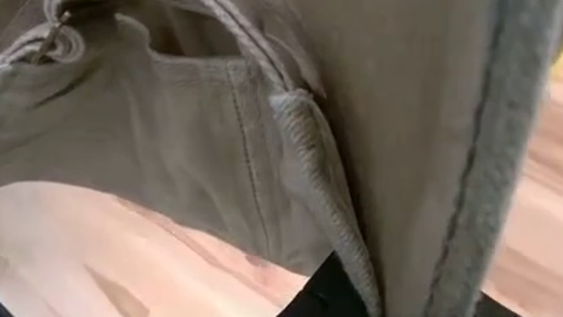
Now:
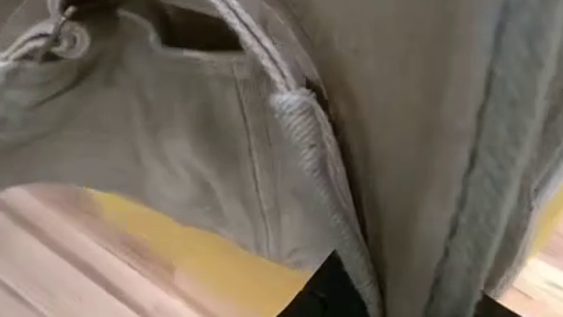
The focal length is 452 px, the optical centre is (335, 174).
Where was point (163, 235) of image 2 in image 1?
hidden
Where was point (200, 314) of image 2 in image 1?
hidden
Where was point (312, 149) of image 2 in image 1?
moved
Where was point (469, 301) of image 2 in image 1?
on the gripper
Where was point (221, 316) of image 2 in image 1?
hidden
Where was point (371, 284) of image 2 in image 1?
on the gripper
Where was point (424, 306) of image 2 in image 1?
on the gripper
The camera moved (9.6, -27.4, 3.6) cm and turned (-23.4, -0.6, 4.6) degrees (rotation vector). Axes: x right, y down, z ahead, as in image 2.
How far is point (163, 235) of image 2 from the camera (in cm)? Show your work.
Same point in image 1: hidden, so can't triangulate
Depth ~ 32.5 cm
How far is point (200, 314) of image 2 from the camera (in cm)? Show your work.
Same point in image 1: hidden, so can't triangulate
Depth ~ 33.2 cm
